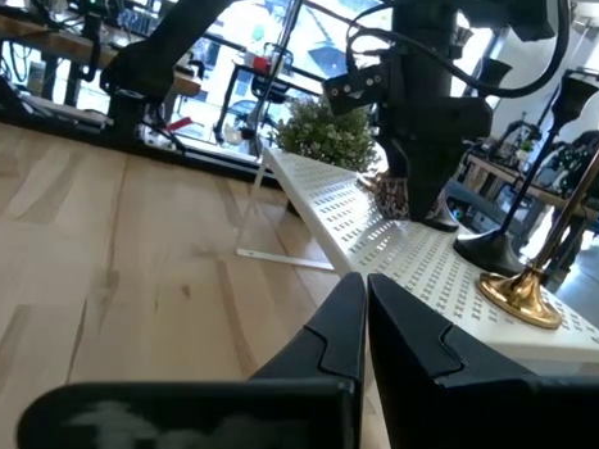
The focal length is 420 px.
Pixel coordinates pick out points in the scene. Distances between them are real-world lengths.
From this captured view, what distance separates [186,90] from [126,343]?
1.267 metres

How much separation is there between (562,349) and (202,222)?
42.7 cm

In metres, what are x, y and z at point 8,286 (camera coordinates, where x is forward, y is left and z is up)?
(0.338, 0.223, -0.048)

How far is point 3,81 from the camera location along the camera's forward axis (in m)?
0.613

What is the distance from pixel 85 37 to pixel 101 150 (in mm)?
1046

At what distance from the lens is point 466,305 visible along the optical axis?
0.266m

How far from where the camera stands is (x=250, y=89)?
3.238 m

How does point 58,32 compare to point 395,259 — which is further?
point 58,32

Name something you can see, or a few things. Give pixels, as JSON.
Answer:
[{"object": "black holder", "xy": [509, 234]}]

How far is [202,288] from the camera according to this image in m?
0.424

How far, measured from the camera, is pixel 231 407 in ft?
0.113

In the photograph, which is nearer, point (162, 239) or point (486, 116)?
point (486, 116)

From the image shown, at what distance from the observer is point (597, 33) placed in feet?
11.022

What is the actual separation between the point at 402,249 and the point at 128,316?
0.749 ft

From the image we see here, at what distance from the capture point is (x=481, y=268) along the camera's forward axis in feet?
1.147

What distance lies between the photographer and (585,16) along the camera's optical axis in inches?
132.17

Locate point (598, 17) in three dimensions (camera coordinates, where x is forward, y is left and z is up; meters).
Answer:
(3.300, -2.502, 1.737)

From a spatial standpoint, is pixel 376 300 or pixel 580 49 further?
pixel 580 49
